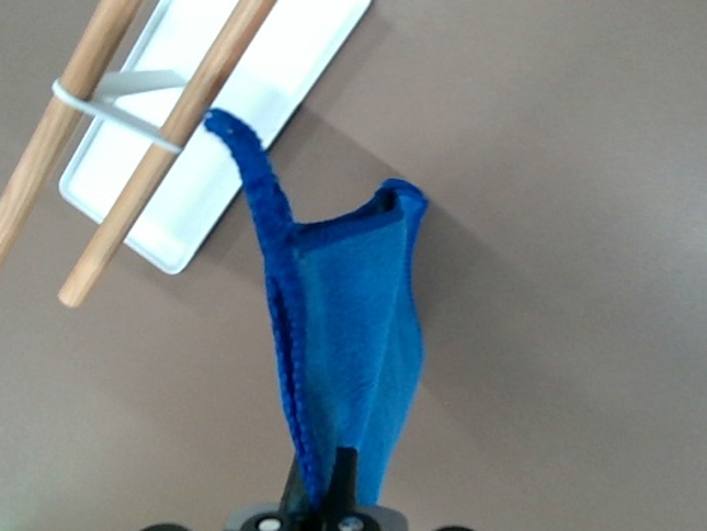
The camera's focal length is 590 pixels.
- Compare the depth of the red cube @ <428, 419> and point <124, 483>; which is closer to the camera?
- red cube not found
- Give me the depth of the towel @ <343, 353>. Roughly is fine. Write numbers in words.
- seventeen centimetres
- Roughly how far is the rack @ <213, 80> from point <325, 304> in the actual scene? Roughly is fine. Write numbers in words.
- sixteen centimetres
